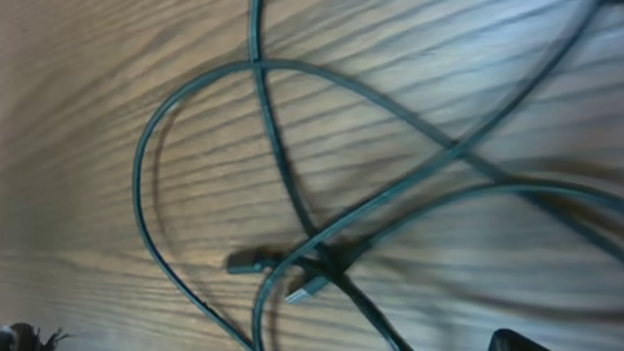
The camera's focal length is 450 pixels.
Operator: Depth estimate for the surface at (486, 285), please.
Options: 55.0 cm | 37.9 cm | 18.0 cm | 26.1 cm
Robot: 18.0 cm
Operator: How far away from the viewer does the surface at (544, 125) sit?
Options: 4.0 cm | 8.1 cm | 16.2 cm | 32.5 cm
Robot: 16.2 cm
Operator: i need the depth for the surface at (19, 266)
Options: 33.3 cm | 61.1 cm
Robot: 33.3 cm
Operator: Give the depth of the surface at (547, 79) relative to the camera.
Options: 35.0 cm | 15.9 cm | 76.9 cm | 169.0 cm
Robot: 15.9 cm
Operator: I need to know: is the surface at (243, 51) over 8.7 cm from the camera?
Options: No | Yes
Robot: Yes
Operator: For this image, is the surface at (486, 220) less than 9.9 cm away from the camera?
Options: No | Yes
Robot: No
